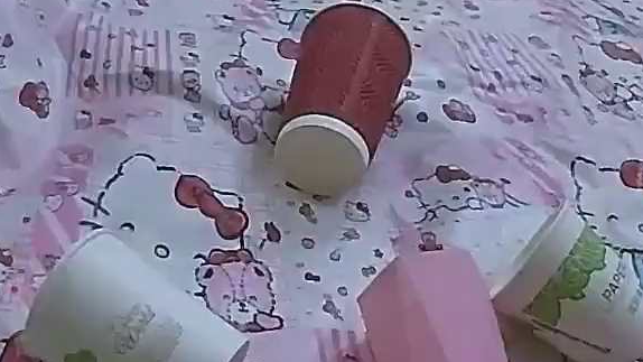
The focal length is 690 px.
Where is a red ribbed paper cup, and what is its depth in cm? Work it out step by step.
Location: (343, 99)
Endpoints: (290, 84), (392, 118)
Size in pixels = sqrt((392 - 290)^2 + (118 - 84)^2) = 108 px
Real size ≈ 7.1 cm
Distance from the camera = focal length * real size / size in pixels = 690 * 7.1 / 108 = 45.4 cm
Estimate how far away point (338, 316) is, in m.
0.366
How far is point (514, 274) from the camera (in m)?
0.325
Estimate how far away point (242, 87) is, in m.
0.526
